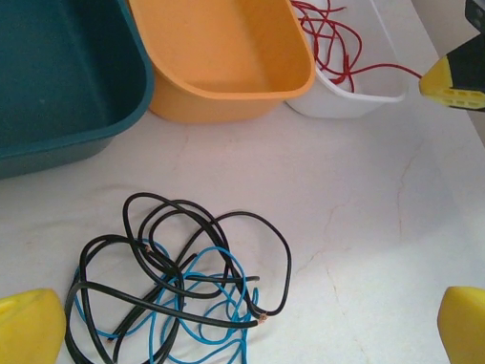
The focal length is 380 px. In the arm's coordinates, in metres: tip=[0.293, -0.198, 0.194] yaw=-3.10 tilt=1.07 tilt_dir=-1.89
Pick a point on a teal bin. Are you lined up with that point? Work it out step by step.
Teal bin: pixel (45, 70)
Where the gripper would land if lowered vertically: (97, 348)
Error right in the image ≈ -0.070 m
Error up in the image ≈ 0.184 m
Image right, in the arm's axes = (cos(yaw), sin(yaw)) = (cos(-3.10), sin(-3.10)) = (-0.999, -0.042)
Image up, in the arm's axes = (-sin(yaw), cos(yaw)) = (0.042, -0.999)
Move = error right × image right + error up × image up = -0.070 × (-0.999, -0.042) + 0.184 × (0.042, -0.999) = (0.078, -0.181) m
New position = tip + move = (0.293, -0.198) + (0.078, -0.181) = (0.371, -0.379) m
Length of the move = √(0.078² + (-0.181)²) = 0.197 m
Lined up (within 0.02 m)? 0.197 ≥ 0.02, so no
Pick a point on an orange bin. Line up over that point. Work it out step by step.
Orange bin: pixel (221, 32)
Where the gripper would land if lowered vertically: (97, 348)
Error right in the image ≈ 0.070 m
Error up in the image ≈ 0.299 m
Image right, in the arm's axes = (cos(yaw), sin(yaw)) = (cos(-3.10), sin(-3.10)) = (-0.999, -0.042)
Image up, in the arm's axes = (-sin(yaw), cos(yaw)) = (0.042, -0.999)
Move = error right × image right + error up × image up = 0.070 × (-0.999, -0.042) + 0.299 × (0.042, -0.999) = (-0.057, -0.302) m
New position = tip + move = (0.293, -0.198) + (-0.057, -0.302) = (0.236, -0.500) m
Length of the move = √((-0.057)² + (-0.302)²) = 0.307 m
Already lined up (within 0.02 m)? 0.307 ≥ 0.02, so no
